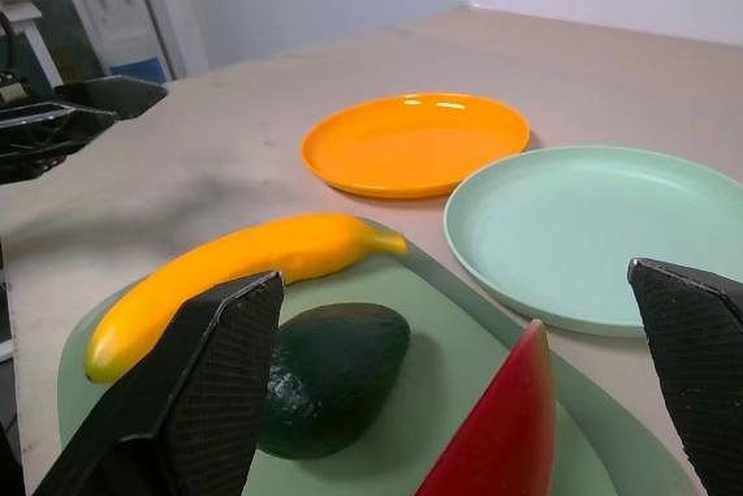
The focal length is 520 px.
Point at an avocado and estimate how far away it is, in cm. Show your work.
Pixel: (340, 354)
Opposite edges: (324, 456), (347, 304)
Span in the image = √((347 - 324)² + (456 - 304)²) = 154 px
Real span ≈ 6.7 cm
Distance = focal length · real span / span in the image = 520 · 6.7 / 154 = 22.6 cm
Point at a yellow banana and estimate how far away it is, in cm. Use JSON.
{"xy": [305, 245], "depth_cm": 29.8}
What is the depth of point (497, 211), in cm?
35.8
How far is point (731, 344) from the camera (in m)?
0.071
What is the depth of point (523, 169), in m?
0.395
